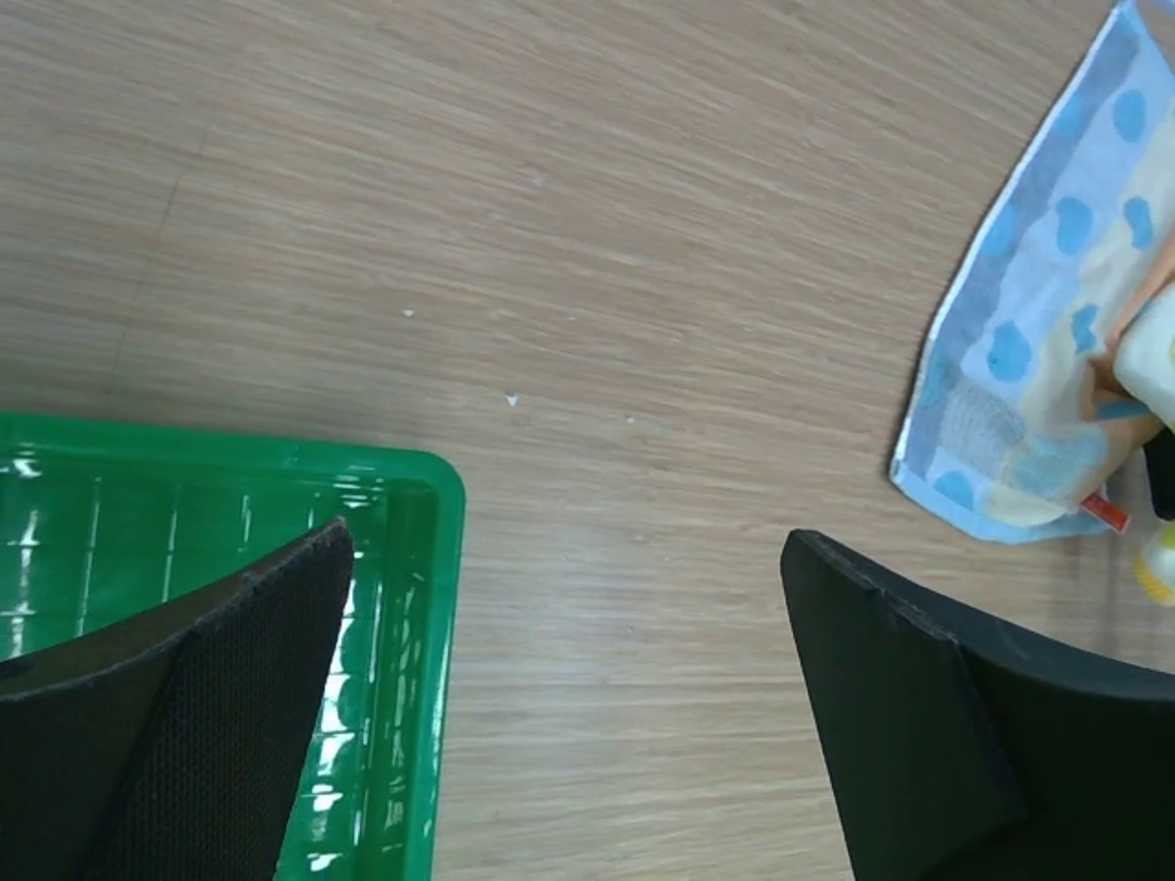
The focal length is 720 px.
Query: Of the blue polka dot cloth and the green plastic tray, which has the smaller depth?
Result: The green plastic tray
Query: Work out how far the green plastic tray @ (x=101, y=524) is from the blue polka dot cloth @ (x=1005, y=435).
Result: 52.7cm
